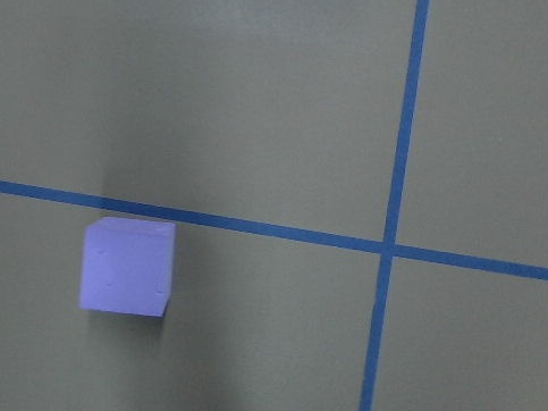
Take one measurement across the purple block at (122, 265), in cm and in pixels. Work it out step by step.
Actual size ≈ 6.7 cm
Edge pixels: (83, 262), (172, 269)
Apparent size = sqrt((172 - 83)^2 + (269 - 262)^2) = 89 px
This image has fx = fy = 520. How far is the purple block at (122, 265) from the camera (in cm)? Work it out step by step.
Depth = focal length * actual size / apparent size = 520 * 6.7 / 89 = 39.1 cm
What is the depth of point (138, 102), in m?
0.480
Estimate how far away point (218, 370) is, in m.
0.473
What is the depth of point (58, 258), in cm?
48.1
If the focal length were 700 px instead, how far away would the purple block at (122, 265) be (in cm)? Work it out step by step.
Depth = focal length * actual size / apparent size = 700 * 6.7 / 89 = 52.7 cm
